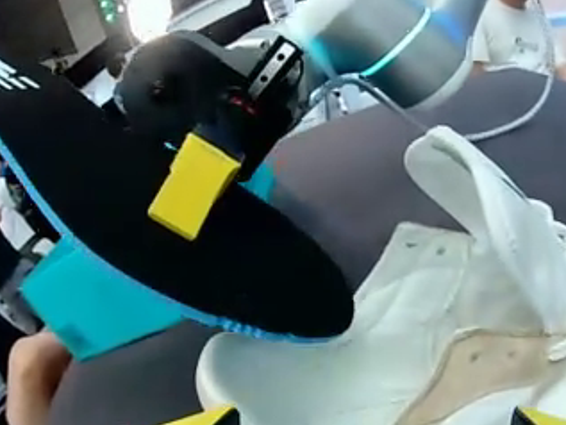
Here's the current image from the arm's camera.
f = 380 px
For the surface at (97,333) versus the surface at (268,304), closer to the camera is the surface at (268,304).
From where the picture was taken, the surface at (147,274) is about 120 millimetres away.
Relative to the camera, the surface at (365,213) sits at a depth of 445 millimetres.
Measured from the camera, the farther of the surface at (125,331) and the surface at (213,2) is the surface at (213,2).
